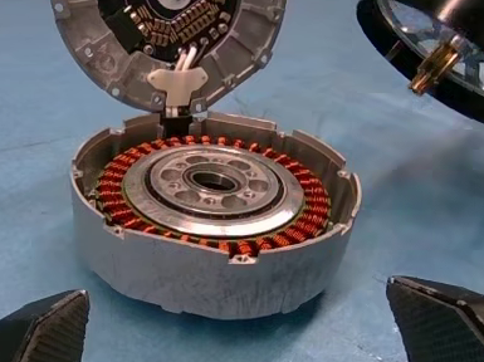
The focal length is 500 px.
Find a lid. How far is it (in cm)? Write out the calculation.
Pixel: (154, 3)
Opposite edges: (57, 20), (280, 20)
Apparent span = 280 − 57 = 223 px
Physical span ≈ 8.0 cm
Distance = focal length × physical span / apparent span = 500 × 8.0 / 223 = 17.9 cm
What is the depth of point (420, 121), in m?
0.272
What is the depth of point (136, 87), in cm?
17.6
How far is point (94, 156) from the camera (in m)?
0.166
